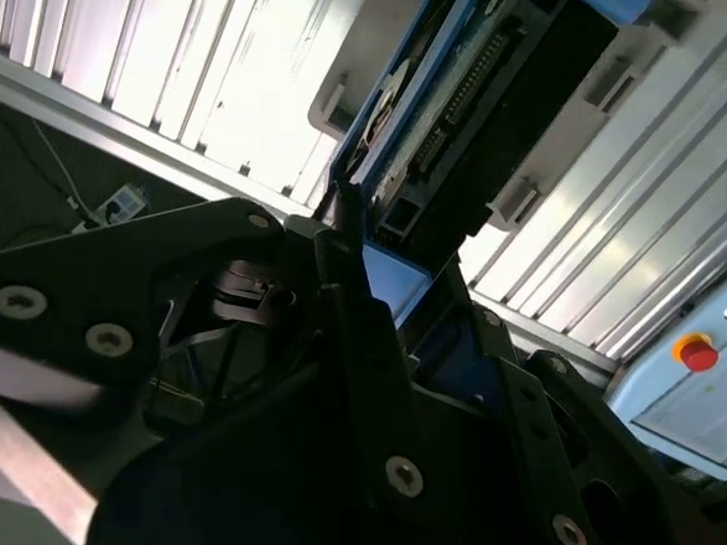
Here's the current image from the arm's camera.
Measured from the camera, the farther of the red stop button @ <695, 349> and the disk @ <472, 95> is the red stop button.
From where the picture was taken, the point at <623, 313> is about 20 in away.
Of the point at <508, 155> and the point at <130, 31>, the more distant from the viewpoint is the point at <130, 31>.
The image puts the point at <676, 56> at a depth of 15 in.
